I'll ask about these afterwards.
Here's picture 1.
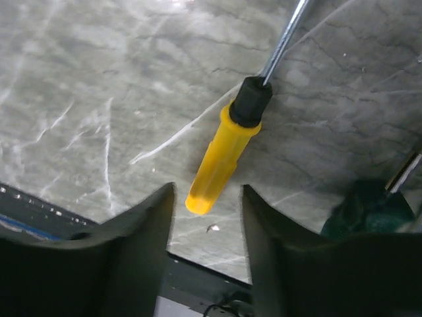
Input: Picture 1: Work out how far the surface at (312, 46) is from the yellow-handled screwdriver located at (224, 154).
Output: 60 millimeters
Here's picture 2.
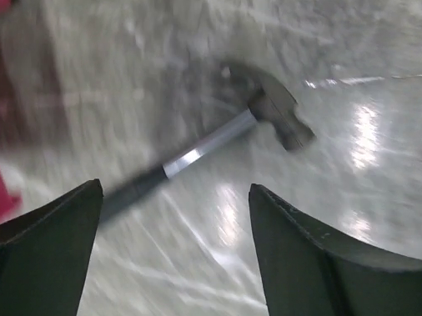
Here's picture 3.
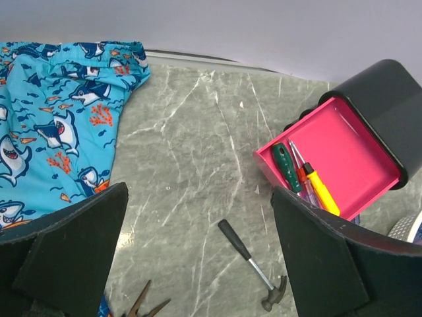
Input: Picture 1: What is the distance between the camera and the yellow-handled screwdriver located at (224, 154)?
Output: 127 millimeters
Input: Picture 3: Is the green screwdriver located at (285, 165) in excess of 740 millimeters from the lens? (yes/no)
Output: no
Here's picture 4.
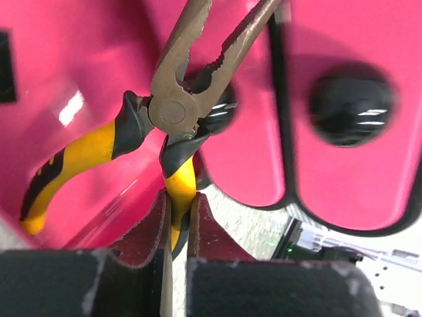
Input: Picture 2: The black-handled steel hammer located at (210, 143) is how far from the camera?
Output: 203 millimeters
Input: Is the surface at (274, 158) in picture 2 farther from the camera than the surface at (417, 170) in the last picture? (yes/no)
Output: yes
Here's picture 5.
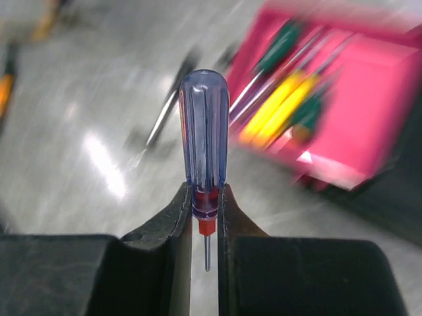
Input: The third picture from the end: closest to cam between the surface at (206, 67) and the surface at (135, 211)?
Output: the surface at (135, 211)
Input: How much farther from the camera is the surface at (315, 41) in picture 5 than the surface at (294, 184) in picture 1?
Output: 135 millimeters
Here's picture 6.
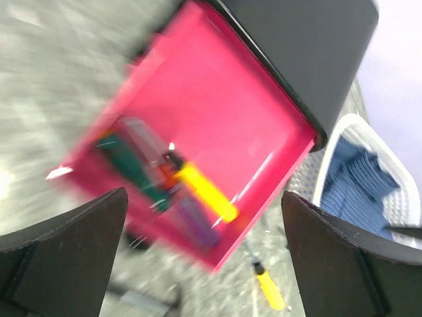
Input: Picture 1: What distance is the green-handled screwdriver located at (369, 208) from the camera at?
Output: 126 millimeters
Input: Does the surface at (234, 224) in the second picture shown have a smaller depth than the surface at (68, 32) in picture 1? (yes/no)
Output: no
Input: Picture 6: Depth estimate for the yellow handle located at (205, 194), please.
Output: 264 millimeters
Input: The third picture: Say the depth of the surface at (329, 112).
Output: 452 millimeters
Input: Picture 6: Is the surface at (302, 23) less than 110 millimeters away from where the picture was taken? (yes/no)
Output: no
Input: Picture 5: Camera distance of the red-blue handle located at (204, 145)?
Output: 113 millimeters
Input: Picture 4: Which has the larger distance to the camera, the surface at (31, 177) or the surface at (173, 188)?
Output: the surface at (31, 177)
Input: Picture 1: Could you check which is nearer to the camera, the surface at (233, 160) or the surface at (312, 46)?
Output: the surface at (312, 46)
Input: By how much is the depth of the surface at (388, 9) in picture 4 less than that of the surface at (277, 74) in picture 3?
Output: 553 millimeters
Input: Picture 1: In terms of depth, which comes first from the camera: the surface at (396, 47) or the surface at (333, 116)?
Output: the surface at (396, 47)
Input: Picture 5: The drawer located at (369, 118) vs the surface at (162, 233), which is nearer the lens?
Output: the surface at (162, 233)
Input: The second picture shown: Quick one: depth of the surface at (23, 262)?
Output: 78 millimeters
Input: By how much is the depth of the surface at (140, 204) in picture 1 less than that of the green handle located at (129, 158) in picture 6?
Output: 114 millimeters
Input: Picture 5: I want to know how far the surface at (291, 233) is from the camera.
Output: 379 millimeters
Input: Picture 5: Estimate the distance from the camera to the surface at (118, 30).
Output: 395 millimeters
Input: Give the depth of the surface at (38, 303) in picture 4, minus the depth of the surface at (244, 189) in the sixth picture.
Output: -261 millimeters
